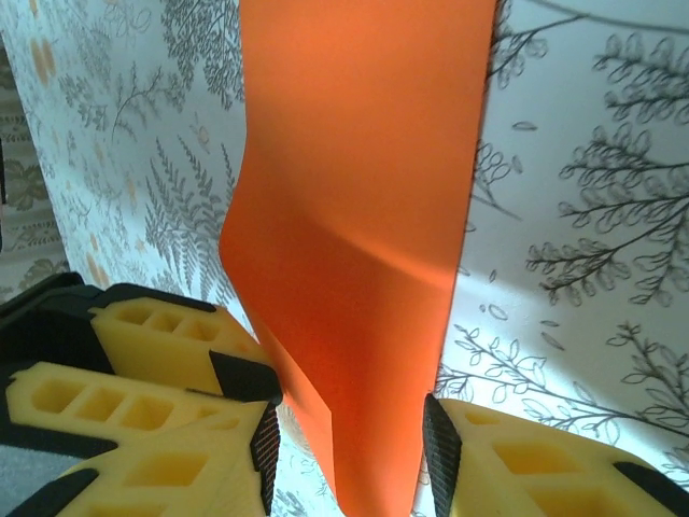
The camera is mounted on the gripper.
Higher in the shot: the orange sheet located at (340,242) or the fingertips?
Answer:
The orange sheet located at (340,242) is higher in the shot.
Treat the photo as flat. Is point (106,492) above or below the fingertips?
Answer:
Point (106,492) appears below the fingertips in the photo.
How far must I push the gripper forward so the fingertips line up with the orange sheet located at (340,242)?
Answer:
Something like 2.3 in.
